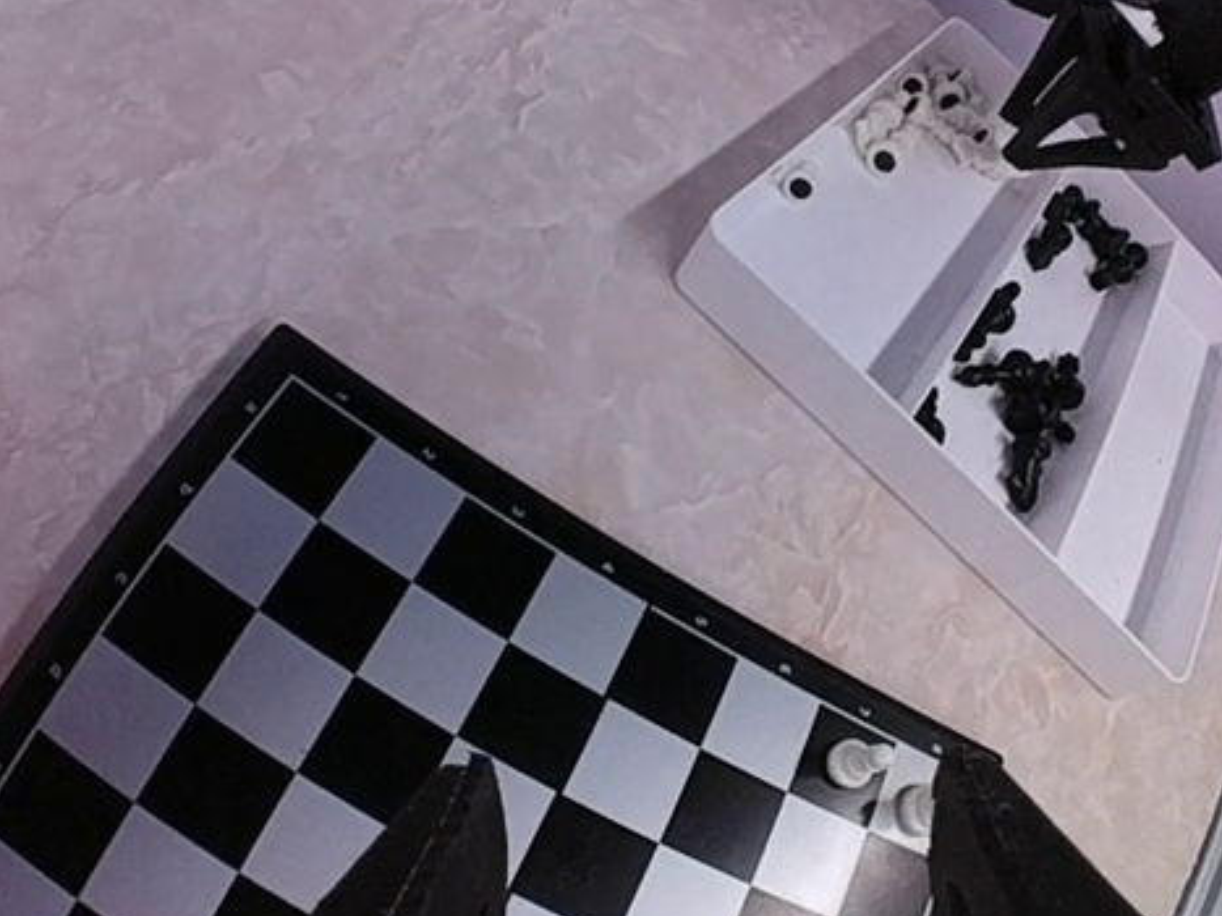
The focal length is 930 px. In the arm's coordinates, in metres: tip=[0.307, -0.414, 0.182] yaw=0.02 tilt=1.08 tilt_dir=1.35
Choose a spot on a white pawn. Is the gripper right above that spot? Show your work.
White pawn: at (854, 762)
Where the gripper would land: (459, 841)
Offset right in the image: about 0.117 m
Offset up in the image: about 0.027 m
Image right, in the arm's axes = (cos(yaw), sin(yaw)) = (cos(0.02), sin(0.02)) = (1.000, 0.020)
Image up, in the arm's axes = (-sin(yaw), cos(yaw)) = (-0.020, 1.000)
Move = offset right * image right + offset up * image up = 0.117 * (1.000, 0.020) + 0.027 * (-0.020, 1.000) = (0.116, 0.029) m
New position = tip + move = (0.307, -0.414) + (0.116, 0.029) = (0.423, -0.385) m
Length of the move = sqrt(0.116^2 + 0.029^2) = 0.120 m
Lined up (within 0.02 m)? 0.120 >= 0.02, so no
